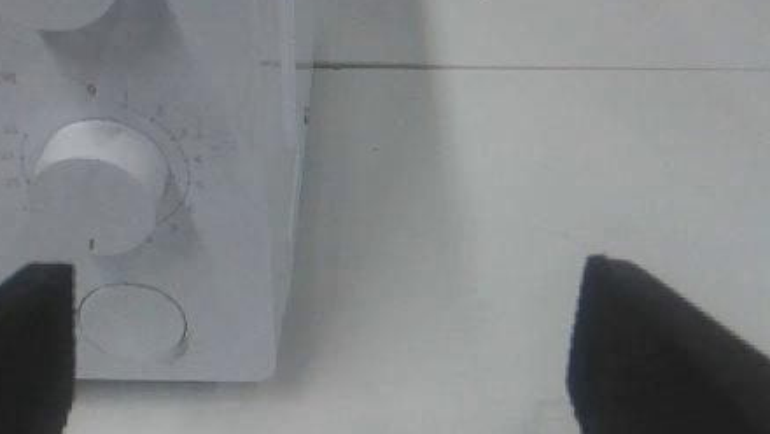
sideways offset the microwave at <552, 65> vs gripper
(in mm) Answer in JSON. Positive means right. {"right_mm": 146}
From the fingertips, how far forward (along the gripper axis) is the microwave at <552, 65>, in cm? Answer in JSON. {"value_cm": 39.4}
